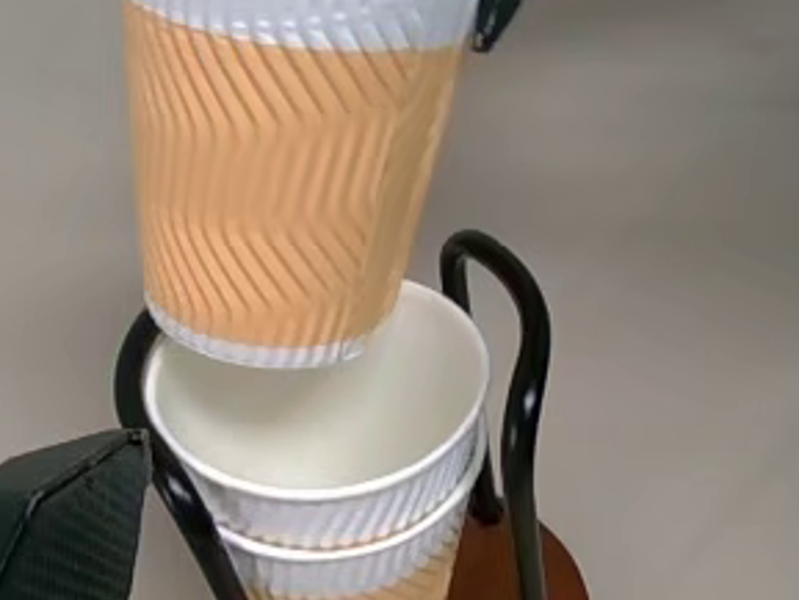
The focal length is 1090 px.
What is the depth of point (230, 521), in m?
0.215
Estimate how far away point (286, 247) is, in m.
0.198
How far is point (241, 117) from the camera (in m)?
0.183
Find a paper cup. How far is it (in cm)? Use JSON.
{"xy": [294, 17], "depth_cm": 17.2}
